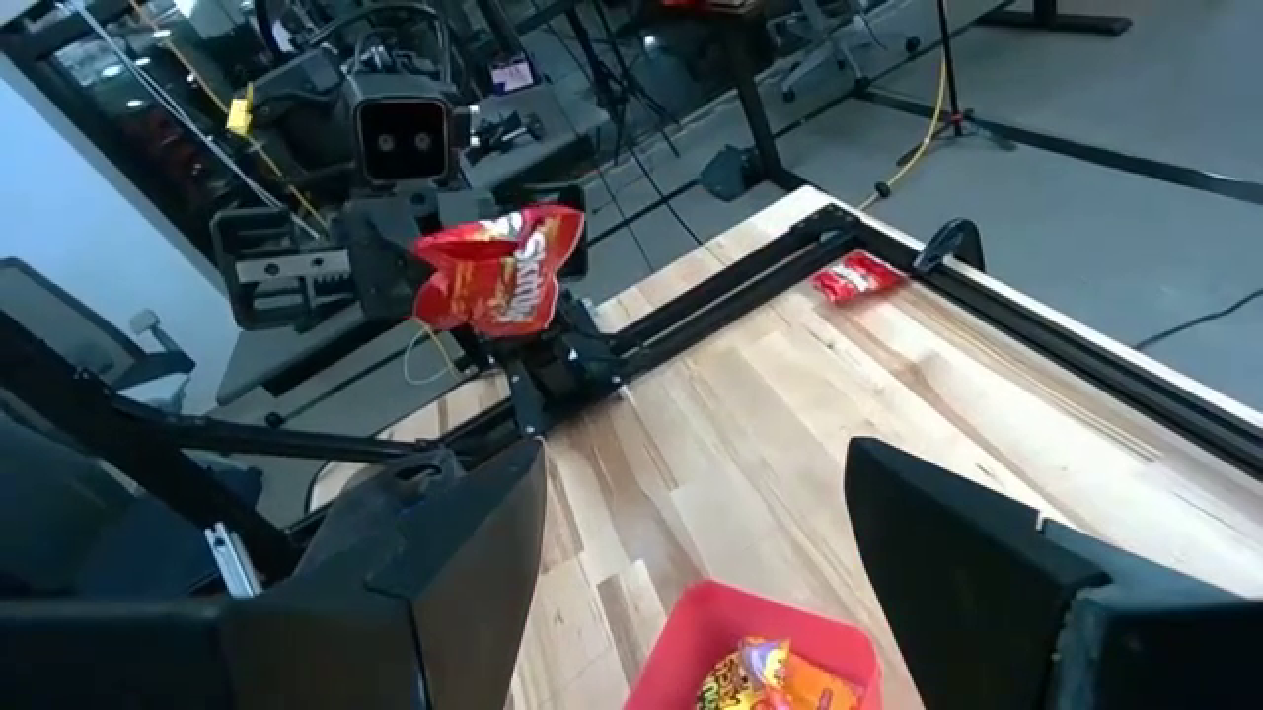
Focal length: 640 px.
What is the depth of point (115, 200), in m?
2.76
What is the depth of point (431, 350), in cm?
289.0
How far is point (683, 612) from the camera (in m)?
0.41
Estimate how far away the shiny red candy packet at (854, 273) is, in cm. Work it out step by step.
Physical size ≈ 7.5 cm
Edge pixels: (815, 287), (884, 264)
Size in the image = sqrt((884 - 815)^2 + (287 - 264)^2) = 73 px
Depth = focal length * physical size / size in the image = 640 * 7.5 / 73 = 65.8 cm
